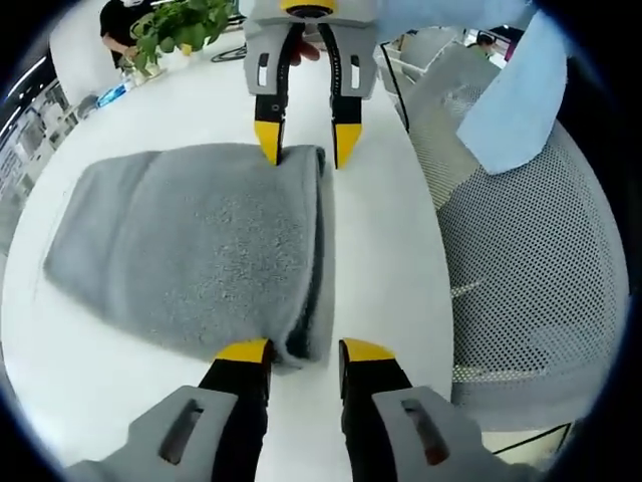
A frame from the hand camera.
Question: Roughly how far is the surface at x=183, y=153 from the surface at x=185, y=330 in the actual scene, in millimeters?
Answer: 168

Question: Let me check the distance from the surface at x=240, y=175 to the surface at x=437, y=243. In millimeters, please.
Answer: 176

Question: Depth check: is the surface at x=288, y=280 in front of the surface at x=437, y=243 from the camera's point of view? (Y/N)
Answer: Y

